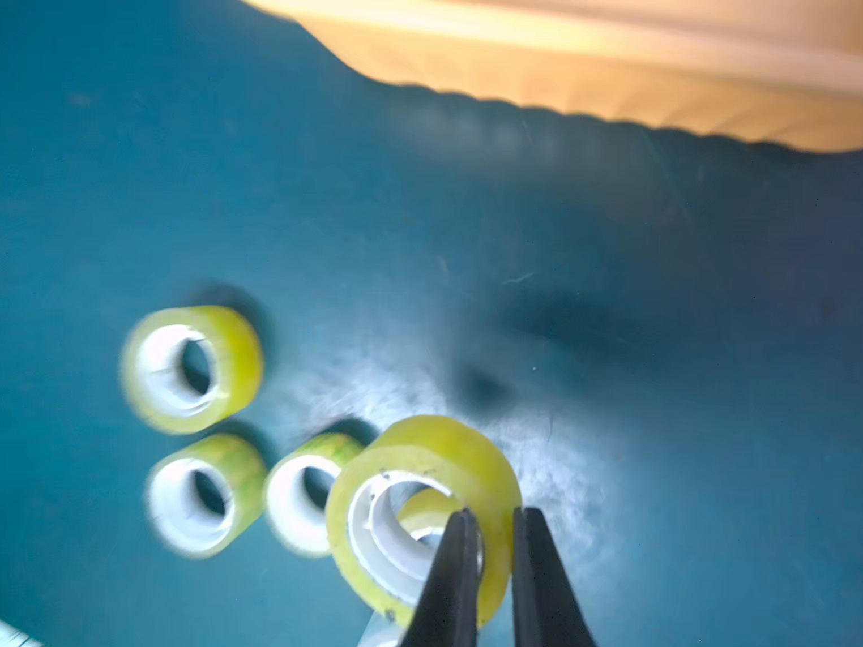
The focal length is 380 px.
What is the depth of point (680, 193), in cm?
14.2
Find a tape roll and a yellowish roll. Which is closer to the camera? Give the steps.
Tape roll: at (179, 408), depth ≈ 15.7 cm
Yellowish roll: at (432, 451), depth ≈ 8.6 cm
Compare the depths: 8.6 < 15.7
Answer: yellowish roll
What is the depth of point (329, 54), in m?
0.15
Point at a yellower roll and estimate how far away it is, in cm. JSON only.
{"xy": [296, 517], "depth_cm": 15.5}
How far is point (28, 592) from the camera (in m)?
0.19
